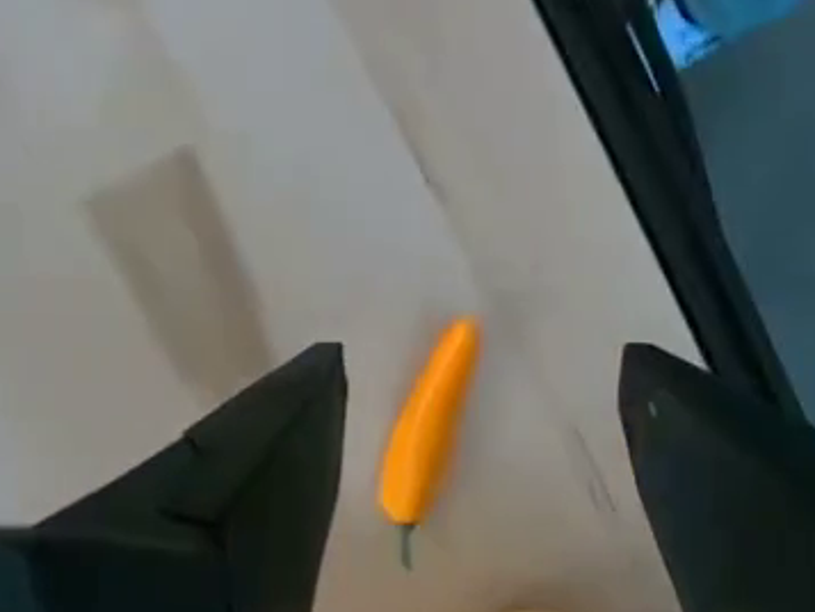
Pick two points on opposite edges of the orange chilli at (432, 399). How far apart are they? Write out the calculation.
True span ≈ 5.9 cm
Endpoints: (397, 524), (455, 322)
Apparent span = √((455 - 397)² + (524 - 322)²) = 210 px
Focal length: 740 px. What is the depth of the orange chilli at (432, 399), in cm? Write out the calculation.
Depth = focal length × true span / apparent span = 740 × 5.9 / 210 = 20.8 cm
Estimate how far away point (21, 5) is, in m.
0.18
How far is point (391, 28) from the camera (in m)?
0.20
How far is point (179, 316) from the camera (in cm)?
19.5
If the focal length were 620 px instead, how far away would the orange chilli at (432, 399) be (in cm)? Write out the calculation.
Depth = focal length × true span / apparent span = 620 × 5.9 / 210 = 17.4 cm
